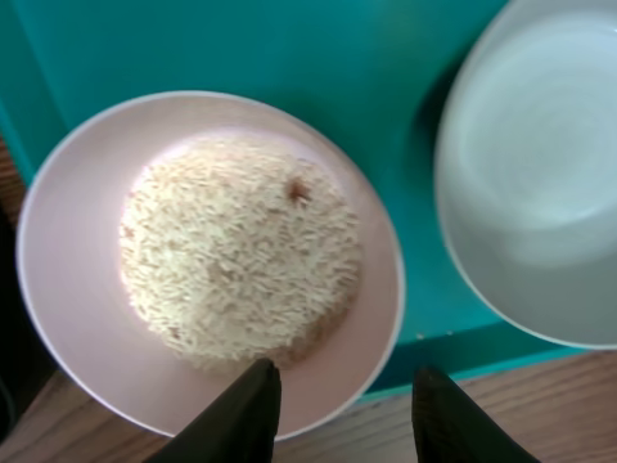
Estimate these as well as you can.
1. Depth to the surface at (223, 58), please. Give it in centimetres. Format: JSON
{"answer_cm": 15.8}
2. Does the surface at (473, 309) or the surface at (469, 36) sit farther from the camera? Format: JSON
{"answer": "surface at (473, 309)"}
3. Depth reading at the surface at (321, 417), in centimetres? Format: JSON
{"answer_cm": 14.2}
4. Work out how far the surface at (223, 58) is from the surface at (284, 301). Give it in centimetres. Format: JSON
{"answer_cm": 9.5}
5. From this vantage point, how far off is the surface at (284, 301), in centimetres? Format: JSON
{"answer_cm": 16.7}
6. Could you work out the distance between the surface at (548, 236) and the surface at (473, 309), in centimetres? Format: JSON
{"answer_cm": 4.4}
